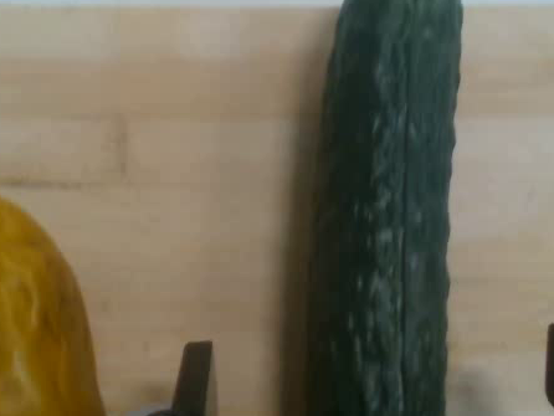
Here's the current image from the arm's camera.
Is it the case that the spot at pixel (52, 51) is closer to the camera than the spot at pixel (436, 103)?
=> No
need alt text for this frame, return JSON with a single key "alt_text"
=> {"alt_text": "Wrist camera view of vegetables lying on a light wooden surface, with dark gripper tips at the edges"}
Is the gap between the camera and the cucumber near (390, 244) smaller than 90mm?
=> No
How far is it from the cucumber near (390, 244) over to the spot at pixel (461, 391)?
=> 57mm
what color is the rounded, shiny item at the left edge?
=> yellow-orange
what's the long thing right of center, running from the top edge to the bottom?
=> a cucumber
